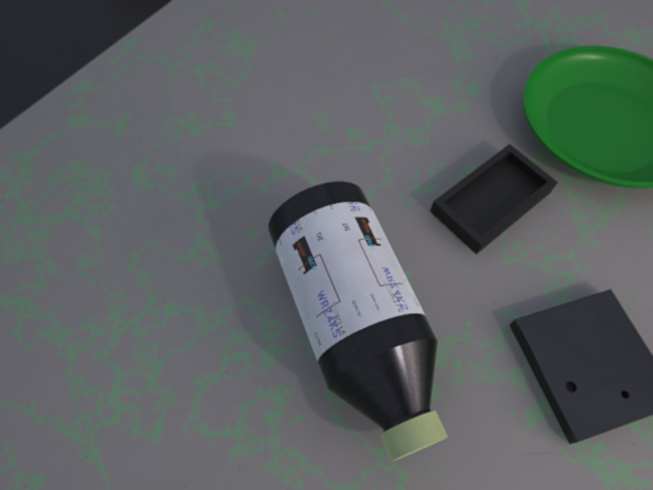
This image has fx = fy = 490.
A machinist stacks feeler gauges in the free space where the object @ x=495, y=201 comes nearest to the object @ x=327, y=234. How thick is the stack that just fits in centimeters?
5.1
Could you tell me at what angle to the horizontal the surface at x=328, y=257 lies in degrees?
18
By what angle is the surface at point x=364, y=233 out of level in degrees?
28
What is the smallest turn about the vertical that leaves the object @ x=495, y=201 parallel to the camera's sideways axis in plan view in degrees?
39
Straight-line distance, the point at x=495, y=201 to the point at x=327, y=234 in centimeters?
14.1
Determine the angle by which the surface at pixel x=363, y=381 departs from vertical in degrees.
42
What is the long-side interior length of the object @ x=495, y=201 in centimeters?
6.7
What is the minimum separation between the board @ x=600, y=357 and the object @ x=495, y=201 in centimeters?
5.0
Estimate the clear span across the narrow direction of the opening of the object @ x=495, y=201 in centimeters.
3.3
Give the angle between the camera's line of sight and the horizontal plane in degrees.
62
